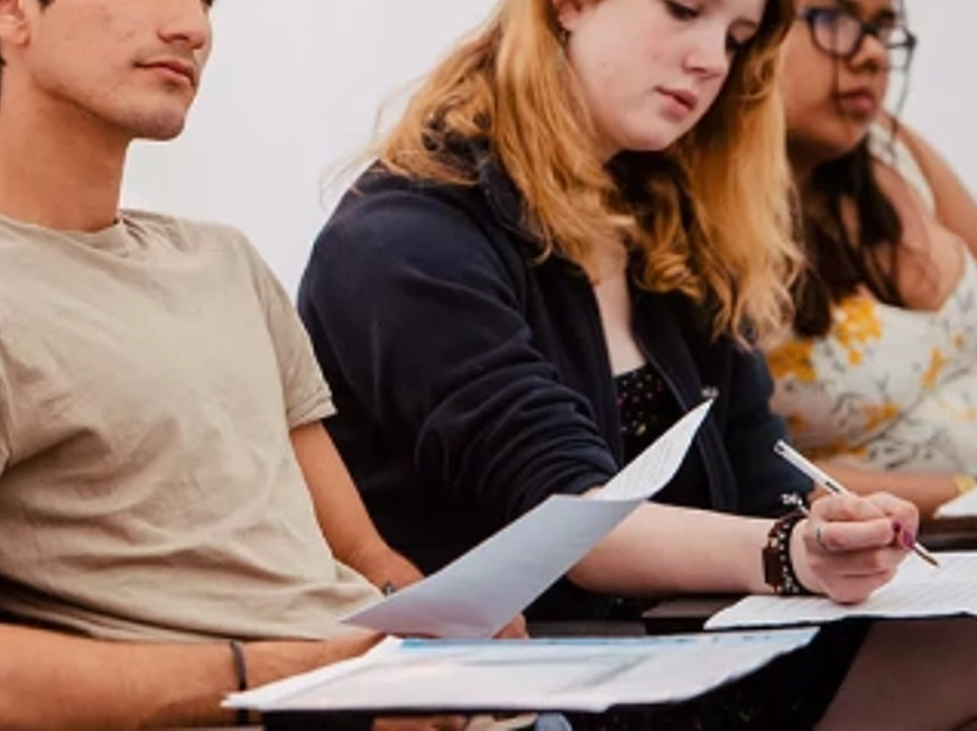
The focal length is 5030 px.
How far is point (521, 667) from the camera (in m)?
3.084
